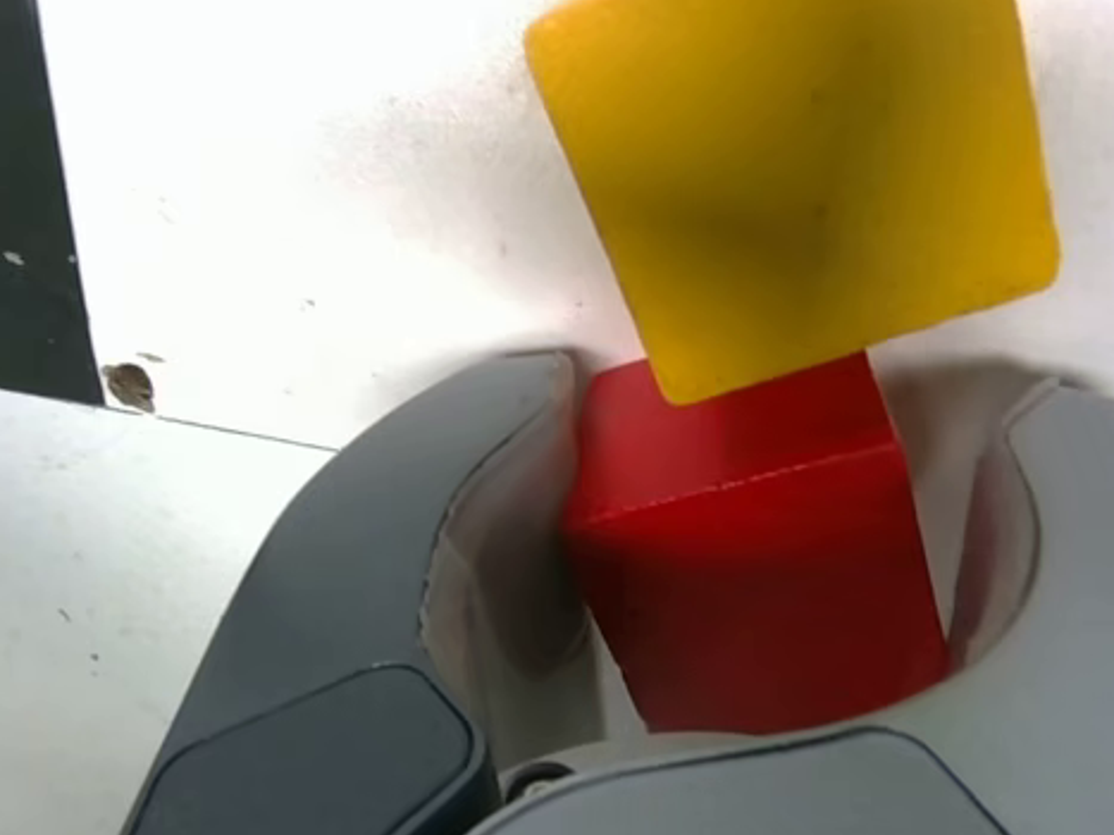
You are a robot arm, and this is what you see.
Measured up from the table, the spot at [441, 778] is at 8.5 cm.
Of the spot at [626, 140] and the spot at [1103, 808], the spot at [1103, 808] is higher.
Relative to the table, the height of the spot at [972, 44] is 4.0 cm.
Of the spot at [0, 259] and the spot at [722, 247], the spot at [0, 259] is lower.
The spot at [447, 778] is 8.5 cm above the table.
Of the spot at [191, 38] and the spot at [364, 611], the spot at [364, 611] is higher.
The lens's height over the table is 12.8 cm.
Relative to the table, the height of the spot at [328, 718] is 8.0 cm.
